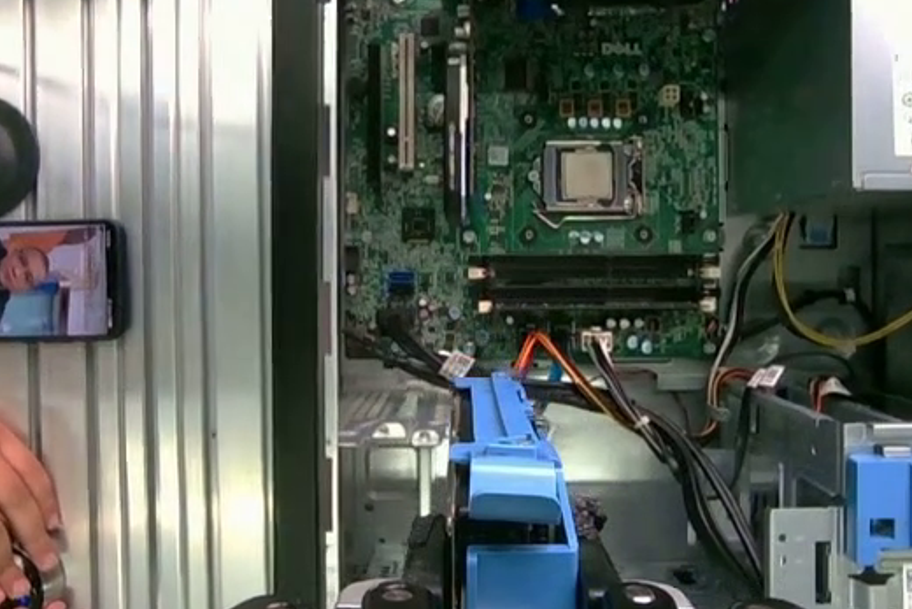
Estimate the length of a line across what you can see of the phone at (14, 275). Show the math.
Real span ≈ 7.7 cm
Edge pixels: (13, 223), (16, 341)
Span in the image = sqrt((16 - 13)^2 + (341 - 223)^2) = 118 px
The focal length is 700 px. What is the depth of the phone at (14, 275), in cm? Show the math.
Distance = focal length * real span / span in the image = 700 * 7.7 / 118 = 45.7 cm
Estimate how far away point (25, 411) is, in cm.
46.4
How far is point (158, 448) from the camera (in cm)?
46.7
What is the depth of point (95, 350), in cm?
46.9
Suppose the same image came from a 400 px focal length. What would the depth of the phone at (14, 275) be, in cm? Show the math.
Distance = focal length * real span / span in the image = 400 * 7.7 / 118 = 26.1 cm
